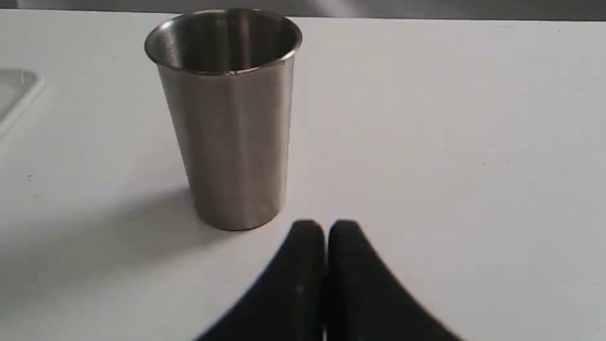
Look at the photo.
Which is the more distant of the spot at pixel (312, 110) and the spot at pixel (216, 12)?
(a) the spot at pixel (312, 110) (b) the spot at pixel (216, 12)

a

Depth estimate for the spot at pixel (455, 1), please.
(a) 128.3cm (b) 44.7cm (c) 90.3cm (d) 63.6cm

a

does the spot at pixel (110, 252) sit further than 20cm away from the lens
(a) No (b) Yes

b

